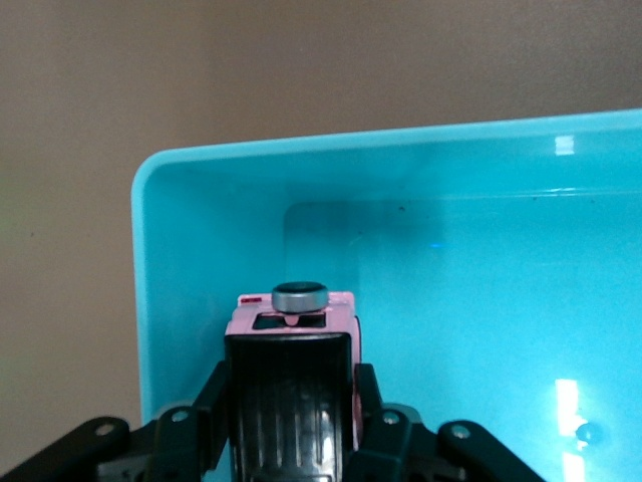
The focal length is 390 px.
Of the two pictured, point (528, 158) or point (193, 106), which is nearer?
point (528, 158)

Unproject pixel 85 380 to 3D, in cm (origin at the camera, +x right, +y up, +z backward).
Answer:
(-16.5, -9.5, -26.6)

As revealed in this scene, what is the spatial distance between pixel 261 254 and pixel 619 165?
155 mm

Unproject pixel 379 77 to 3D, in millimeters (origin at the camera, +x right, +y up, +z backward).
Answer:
(28, 83, -195)

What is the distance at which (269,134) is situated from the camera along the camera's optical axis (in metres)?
0.215

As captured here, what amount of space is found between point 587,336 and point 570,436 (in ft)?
0.158

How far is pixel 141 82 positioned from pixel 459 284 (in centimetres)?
22.2

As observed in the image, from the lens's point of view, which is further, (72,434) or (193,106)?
(193,106)

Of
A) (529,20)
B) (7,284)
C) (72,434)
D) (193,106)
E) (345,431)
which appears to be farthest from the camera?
(7,284)

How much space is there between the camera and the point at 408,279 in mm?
199

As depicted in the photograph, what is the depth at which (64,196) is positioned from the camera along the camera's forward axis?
10.39 inches

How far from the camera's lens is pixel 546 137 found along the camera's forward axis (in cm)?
10.2

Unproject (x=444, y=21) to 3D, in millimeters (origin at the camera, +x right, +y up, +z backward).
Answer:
(58, 106, -185)

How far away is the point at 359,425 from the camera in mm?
132

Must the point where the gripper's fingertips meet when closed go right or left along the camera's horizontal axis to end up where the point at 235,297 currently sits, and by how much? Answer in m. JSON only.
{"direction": "left", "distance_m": 0.030}

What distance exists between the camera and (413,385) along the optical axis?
0.201 metres

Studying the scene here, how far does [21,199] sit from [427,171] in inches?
11.38

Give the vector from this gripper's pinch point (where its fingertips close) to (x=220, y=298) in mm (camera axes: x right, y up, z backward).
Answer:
(-34, 35, -5)

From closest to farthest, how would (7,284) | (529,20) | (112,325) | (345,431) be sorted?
(345,431) < (529,20) < (112,325) < (7,284)

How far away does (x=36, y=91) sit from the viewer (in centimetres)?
26.7

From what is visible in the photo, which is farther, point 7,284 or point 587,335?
point 7,284

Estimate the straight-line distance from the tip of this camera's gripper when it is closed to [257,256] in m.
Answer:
0.066

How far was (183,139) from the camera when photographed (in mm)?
232

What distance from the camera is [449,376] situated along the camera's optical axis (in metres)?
0.195

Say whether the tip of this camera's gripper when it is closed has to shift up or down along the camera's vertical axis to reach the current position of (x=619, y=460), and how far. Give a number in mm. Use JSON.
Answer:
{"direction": "down", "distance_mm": 39}

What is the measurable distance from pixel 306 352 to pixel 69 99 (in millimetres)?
246

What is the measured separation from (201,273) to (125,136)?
0.142m
